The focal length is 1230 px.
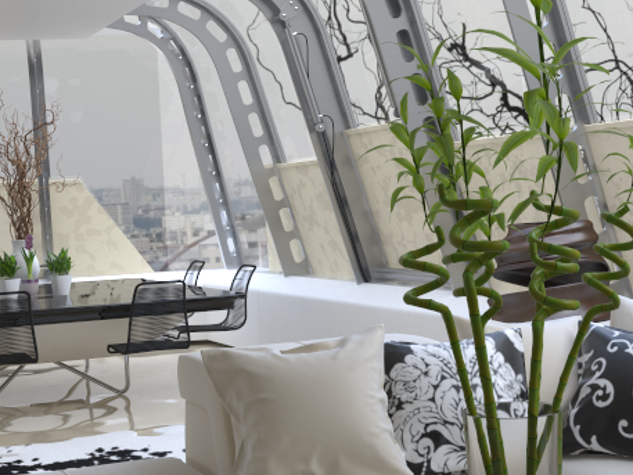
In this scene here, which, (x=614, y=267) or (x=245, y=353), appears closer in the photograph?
(x=245, y=353)

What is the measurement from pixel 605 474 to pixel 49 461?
12.7ft

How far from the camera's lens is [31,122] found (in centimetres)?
1217

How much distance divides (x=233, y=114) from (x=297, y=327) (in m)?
2.03

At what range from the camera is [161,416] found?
823 centimetres

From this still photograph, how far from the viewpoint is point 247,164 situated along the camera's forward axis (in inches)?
465

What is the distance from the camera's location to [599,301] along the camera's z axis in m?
5.73

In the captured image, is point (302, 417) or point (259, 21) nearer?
point (302, 417)

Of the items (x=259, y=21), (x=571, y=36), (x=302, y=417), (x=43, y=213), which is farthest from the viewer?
(x=43, y=213)

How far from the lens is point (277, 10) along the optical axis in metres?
9.32

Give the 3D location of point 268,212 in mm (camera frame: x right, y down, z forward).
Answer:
(-429, -222, 10950)

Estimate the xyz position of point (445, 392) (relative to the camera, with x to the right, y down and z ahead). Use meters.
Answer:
(0.41, 0.50, 3.93)

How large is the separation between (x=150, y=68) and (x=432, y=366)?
8.69 metres

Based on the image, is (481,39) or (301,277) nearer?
(481,39)

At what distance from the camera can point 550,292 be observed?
18.5ft

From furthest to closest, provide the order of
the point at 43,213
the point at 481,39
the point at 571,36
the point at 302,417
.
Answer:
1. the point at 43,213
2. the point at 481,39
3. the point at 571,36
4. the point at 302,417

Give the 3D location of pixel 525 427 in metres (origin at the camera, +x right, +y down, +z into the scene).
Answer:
(0.41, 0.37, 2.36)

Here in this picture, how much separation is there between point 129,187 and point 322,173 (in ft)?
11.8

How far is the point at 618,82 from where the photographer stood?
21.0ft

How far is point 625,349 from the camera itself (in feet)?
13.4

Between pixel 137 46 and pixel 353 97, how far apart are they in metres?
3.51

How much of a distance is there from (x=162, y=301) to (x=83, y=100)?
4666 millimetres

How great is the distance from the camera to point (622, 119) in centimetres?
648
